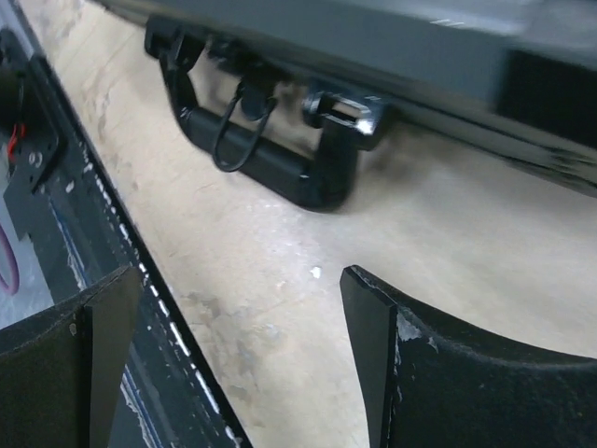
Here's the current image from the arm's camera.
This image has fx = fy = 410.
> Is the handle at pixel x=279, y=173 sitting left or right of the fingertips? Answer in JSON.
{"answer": "right"}
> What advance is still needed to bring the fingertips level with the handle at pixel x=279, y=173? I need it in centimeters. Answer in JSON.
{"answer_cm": 7}
